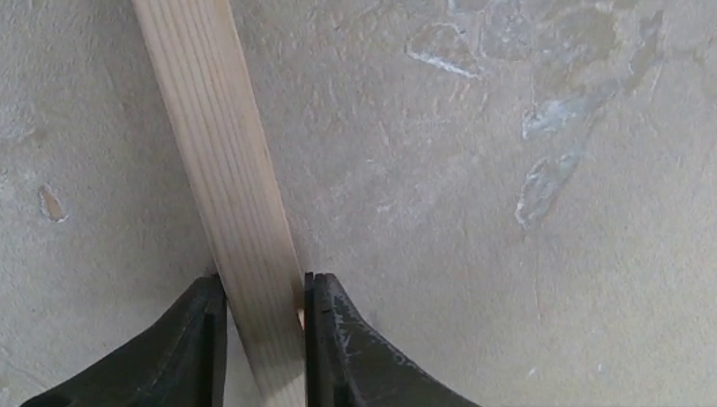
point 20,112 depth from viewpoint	12 centimetres
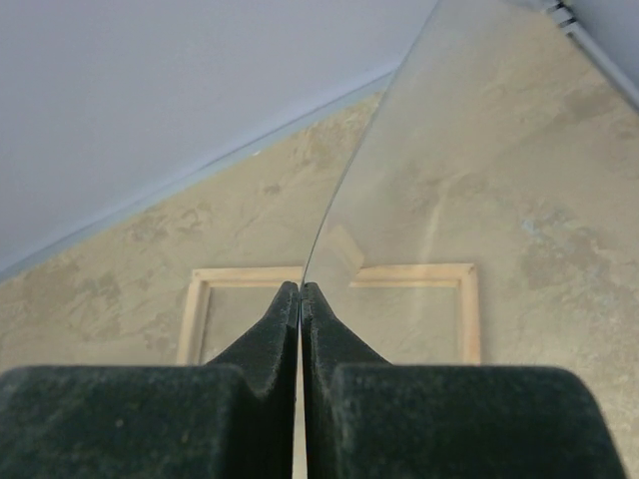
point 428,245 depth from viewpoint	48 centimetres
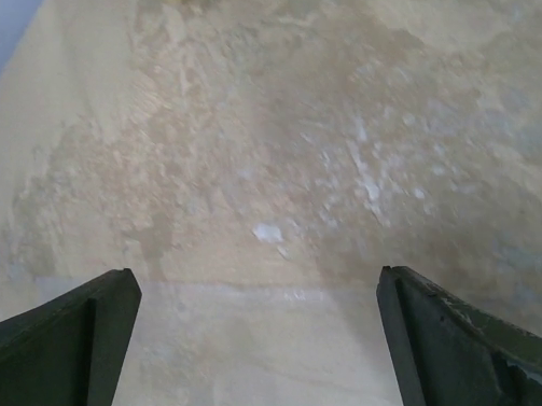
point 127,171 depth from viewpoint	27 centimetres
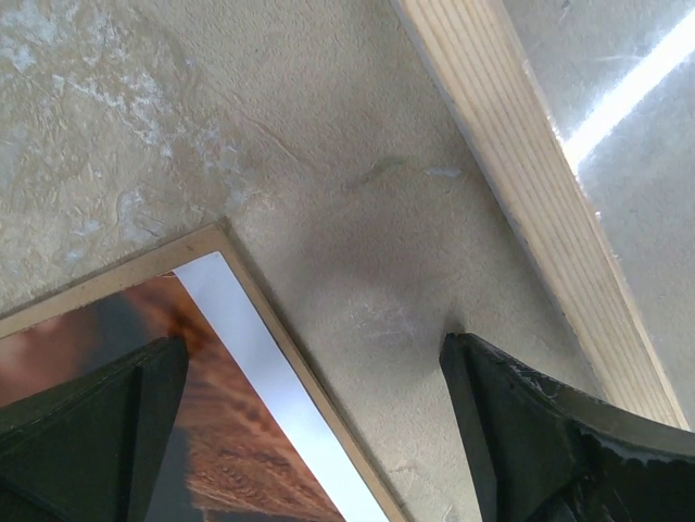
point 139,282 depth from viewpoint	14 centimetres
